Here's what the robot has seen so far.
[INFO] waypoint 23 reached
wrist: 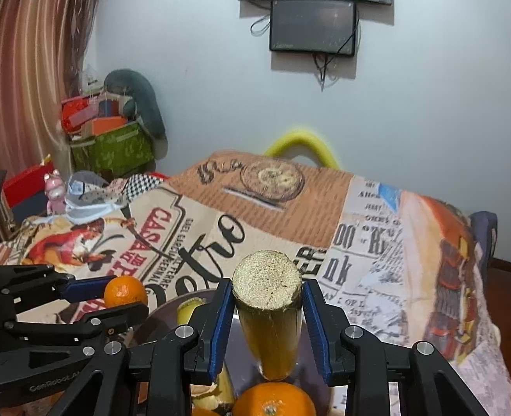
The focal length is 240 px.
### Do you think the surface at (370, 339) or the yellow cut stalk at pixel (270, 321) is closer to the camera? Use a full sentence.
In this photo, of the surface at (370, 339) and the yellow cut stalk at pixel (270, 321), the one closer to the camera is the surface at (370, 339).

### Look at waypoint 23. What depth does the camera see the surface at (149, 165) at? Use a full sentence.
The image puts the surface at (149, 165) at a depth of 157 cm.

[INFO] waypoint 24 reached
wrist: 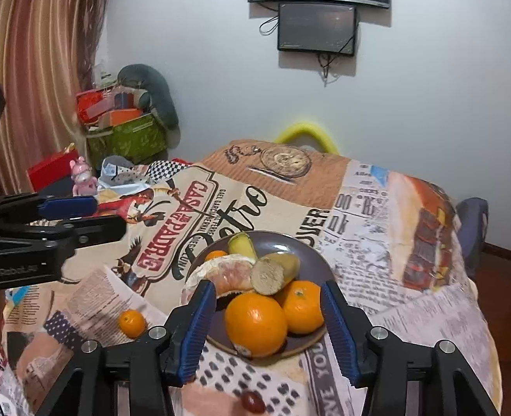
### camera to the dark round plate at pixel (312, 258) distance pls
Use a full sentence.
From where the picture was taken, the dark round plate at pixel (312, 258) is about 33 cm away.

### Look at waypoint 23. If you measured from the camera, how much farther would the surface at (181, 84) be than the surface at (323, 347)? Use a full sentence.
Compared with the surface at (323, 347), the surface at (181, 84) is farther from the lens by 120 cm.

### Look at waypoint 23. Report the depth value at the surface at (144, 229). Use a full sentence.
By my estimate, the surface at (144, 229) is 36 cm from the camera.

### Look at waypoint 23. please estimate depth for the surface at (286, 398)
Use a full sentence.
Relative to the camera, the surface at (286, 398) sits at a depth of 13 cm.

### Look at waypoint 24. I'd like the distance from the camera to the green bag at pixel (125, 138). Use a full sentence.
The z-distance from the camera to the green bag at pixel (125, 138) is 129 cm.

